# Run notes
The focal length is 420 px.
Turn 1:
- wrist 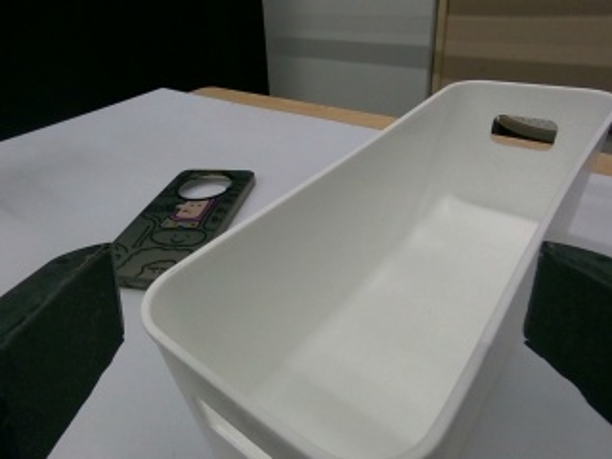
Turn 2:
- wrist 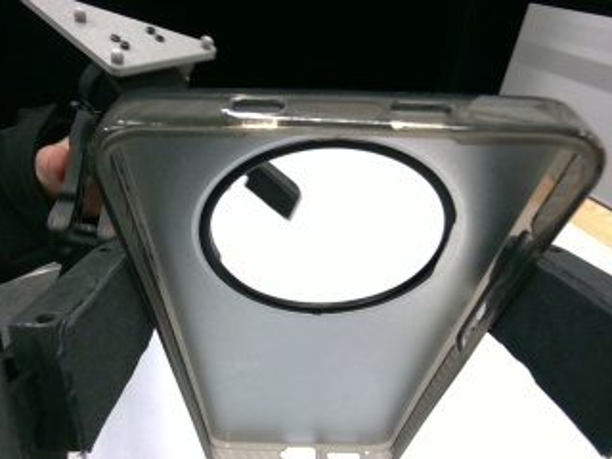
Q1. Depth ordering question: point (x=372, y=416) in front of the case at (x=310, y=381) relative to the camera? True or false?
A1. False.

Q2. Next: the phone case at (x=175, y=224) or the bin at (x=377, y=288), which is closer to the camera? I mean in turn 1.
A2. bin

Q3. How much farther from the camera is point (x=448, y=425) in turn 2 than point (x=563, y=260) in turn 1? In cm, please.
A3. 20.1

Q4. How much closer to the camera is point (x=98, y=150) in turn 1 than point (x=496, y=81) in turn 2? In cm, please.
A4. 98.4

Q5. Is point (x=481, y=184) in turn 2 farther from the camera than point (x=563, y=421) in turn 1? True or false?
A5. False.

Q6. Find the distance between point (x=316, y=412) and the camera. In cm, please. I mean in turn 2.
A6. 12.6

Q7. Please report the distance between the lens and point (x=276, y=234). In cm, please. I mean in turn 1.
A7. 18.1

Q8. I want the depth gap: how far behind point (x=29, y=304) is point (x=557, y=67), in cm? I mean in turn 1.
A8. 119.1

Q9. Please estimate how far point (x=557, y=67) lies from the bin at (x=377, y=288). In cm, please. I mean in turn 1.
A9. 131.5

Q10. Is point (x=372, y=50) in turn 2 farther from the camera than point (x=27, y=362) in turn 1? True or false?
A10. True.

